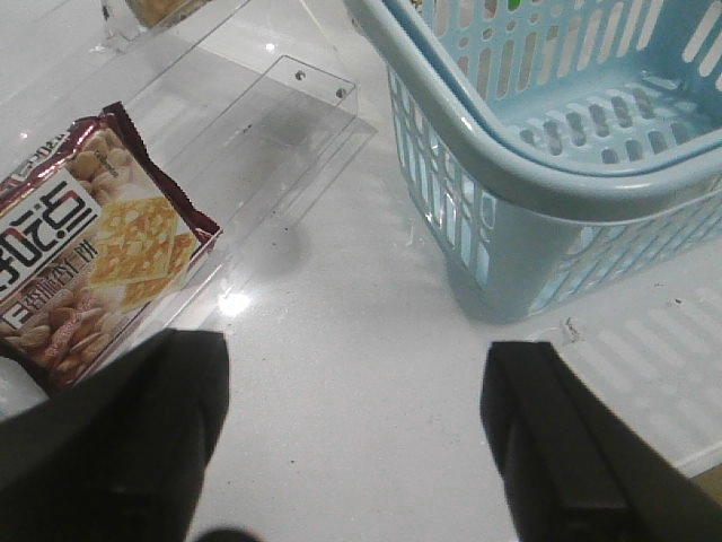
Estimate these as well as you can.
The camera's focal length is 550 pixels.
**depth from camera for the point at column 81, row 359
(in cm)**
approx. 33.8 cm

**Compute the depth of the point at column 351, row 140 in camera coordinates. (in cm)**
approx. 47.2 cm

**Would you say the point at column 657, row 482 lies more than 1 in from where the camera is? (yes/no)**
yes

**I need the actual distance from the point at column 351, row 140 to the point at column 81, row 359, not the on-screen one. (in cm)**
approx. 26.2 cm

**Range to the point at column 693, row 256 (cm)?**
approx. 38.7 cm

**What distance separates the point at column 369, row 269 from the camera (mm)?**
approx. 401 mm

